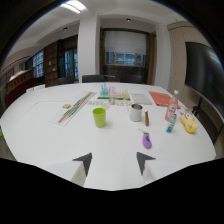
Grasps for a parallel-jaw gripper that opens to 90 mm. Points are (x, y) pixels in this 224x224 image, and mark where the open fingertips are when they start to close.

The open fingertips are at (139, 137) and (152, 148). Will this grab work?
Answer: Yes

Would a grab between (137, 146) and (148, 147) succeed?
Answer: No

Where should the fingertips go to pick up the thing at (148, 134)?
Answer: [[137, 139], [152, 139]]

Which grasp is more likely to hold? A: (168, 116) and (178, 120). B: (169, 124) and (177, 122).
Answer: A

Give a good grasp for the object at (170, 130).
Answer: [[168, 116], [178, 122]]

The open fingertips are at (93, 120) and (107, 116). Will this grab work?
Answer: Yes

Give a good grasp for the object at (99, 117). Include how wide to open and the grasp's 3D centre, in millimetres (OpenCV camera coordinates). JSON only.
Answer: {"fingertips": [[91, 119], [107, 117]], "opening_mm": 85, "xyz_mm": [-62, 30, 448]}

